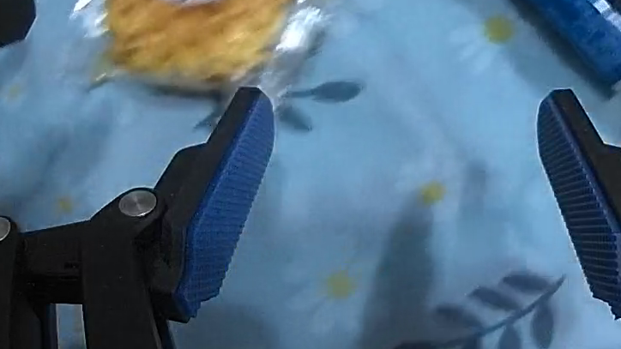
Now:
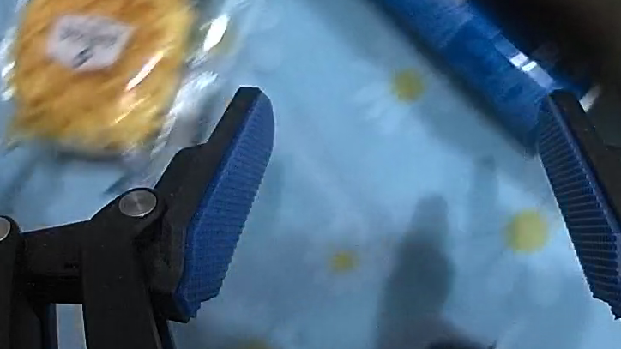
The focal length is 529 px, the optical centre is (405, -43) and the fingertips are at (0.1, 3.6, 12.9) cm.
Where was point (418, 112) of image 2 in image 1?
[507, 54]
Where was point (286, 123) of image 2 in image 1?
[384, 64]
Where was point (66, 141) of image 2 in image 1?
[164, 75]
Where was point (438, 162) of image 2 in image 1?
[524, 101]
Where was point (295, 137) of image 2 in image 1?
[392, 75]
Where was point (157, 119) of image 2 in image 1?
[263, 53]
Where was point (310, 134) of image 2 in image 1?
[406, 72]
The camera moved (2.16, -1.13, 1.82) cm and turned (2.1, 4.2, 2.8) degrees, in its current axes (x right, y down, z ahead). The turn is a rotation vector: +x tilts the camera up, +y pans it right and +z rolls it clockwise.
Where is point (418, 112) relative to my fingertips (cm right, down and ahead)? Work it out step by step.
In image 1: (507, 54)
Lens distortion: small
Corrected for the turn = (507, 54) rotated by (-2.1, -4.2, -2.8) degrees = (473, 69)
Disparity in x = 473 - 418 = 55 px
Pixels from centre = 473 - 405 = 68 px
Depth = (focal length · move right - pixels from centre · move ahead) / disparity = (529 · 2.16 - 68 · 1.82) / 55 = (1142.64 - 123.76) / 55 = 1018.88 / 55 = 18.5 cm
Right of the camera ≈ 0.5 cm
Down from the camera ≈ 5.6 cm
From the fingertips = (right, down, depth) - fingertips = (0.5, 5.6, 18.5) - (0.1, 3.6, 12.9) = (0.4, 2.0, 5.6) cm
Is that point where the fingertips would close? no
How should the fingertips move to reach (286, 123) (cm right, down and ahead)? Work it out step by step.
In image 1: (384, 64)
Lens distortion: too large to triangulate
Estimated depth ≈ 17.8 cm
Right of the camera ≈ -4.2 cm
Down from the camera ≈ 5.9 cm
From the fingertips = (right, down, depth) - fingertips = (-4.2, 5.9, 17.8) - (0.1, 3.6, 12.9) = (-4.3, 2.3, 4.9) cm
Is that point where the fingertips would close? no
